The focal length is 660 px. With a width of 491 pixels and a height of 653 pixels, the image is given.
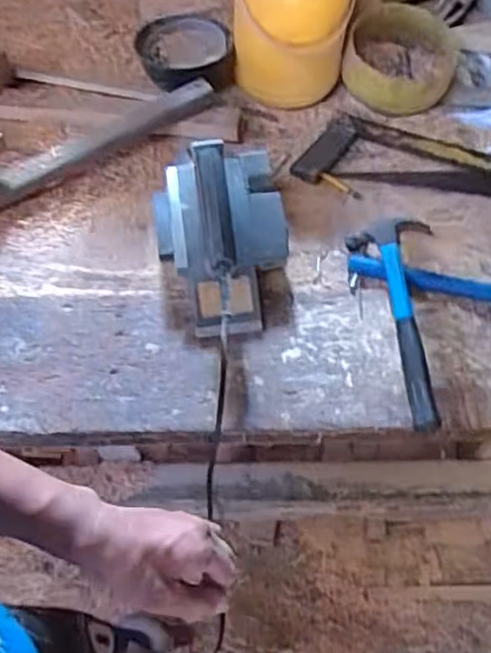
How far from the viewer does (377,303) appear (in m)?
0.79

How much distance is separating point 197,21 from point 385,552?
1050mm

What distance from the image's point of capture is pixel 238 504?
0.95m

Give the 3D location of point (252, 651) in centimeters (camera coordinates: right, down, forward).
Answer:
(1.5, 64.3, 129.1)

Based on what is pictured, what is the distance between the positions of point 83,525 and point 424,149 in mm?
706

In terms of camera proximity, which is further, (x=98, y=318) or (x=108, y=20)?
(x=108, y=20)

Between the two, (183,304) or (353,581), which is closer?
(183,304)

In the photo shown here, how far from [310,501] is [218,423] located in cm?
28.7

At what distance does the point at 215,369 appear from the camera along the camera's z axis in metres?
0.74

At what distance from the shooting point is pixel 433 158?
3.056ft

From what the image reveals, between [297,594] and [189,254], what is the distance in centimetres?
85.9

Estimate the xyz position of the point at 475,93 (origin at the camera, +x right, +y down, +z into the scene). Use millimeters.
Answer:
(347, -351, 1009)

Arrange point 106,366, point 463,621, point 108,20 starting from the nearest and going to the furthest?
point 106,366 → point 108,20 → point 463,621

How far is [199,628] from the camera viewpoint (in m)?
1.31

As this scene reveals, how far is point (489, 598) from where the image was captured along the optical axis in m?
1.30

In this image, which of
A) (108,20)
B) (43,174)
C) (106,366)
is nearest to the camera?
(106,366)

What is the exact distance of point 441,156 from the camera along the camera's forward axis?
0.93 meters

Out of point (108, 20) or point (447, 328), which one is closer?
point (447, 328)

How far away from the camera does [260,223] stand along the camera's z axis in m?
0.79

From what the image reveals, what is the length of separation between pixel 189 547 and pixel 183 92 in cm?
68.5

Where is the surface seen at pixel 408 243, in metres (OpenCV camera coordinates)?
(0.211, -0.106, 0.860)

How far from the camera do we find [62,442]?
0.72 meters

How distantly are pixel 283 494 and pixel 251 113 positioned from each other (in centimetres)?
56.7
